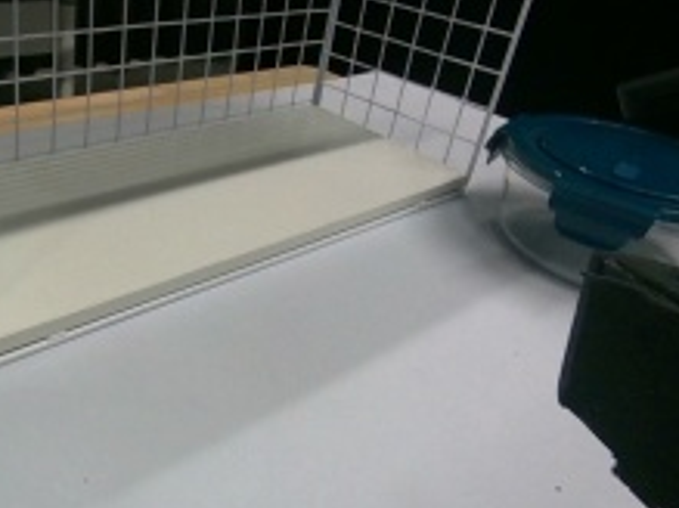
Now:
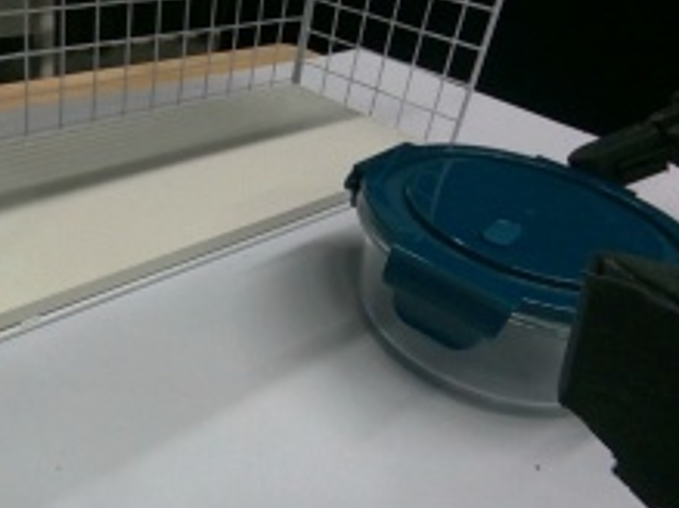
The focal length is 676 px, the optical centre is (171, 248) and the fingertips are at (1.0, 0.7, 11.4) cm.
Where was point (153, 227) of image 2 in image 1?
[178, 245]
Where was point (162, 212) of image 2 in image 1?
[187, 230]
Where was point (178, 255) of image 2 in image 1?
[203, 272]
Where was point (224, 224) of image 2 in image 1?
[248, 243]
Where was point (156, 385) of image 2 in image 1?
[183, 399]
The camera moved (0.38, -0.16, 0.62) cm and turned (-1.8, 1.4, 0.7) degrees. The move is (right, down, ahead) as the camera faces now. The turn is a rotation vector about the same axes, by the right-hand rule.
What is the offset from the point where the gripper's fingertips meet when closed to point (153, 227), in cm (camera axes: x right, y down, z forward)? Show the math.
In image 1: (178, 245)
Lens distortion: small
With the camera's turn undone = (178, 245) rotated by (1.8, -1.4, -0.7) degrees = (161, 224)
Shift in x = 161 − 153 = 8 px, too small to triangulate
Depth by eye ≈ 36.0 cm
Right of the camera = (x − centre x) × depth ÷ focal length = (153 − 171) × 36.0 ÷ 676 = -1.0 cm
Down from the camera = (y − centre y) × depth ÷ focal length = (227 − 248) × 36.0 ÷ 676 = -1.1 cm
From the fingertips = (right, down, depth) − fingertips = (-1.0, -1.1, 36.0) − (1.0, 0.7, 11.4) = (-2.0, -1.8, 24.6) cm
Would closing now pinch that exact spot? no
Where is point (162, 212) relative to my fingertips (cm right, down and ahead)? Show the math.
In image 1: (187, 230)
Lens distortion: small
With the camera's turn undone = (187, 230) rotated by (1.8, -1.4, -0.7) degrees = (170, 209)
Shift in x = 170 − 162 = 8 px, too small to triangulate
Depth by eye ≈ 37.5 cm
Right of the camera = (x − centre x) × depth ÷ focal length = (162 − 171) × 37.5 ÷ 676 = -0.5 cm
Down from the camera = (y − centre y) × depth ÷ focal length = (212 − 248) × 37.5 ÷ 676 = -2.0 cm
From the fingertips = (right, down, depth) − fingertips = (-0.5, -2.0, 37.5) − (1.0, 0.7, 11.4) = (-1.5, -2.7, 26.1) cm
Would closing now pinch that exact spot? no
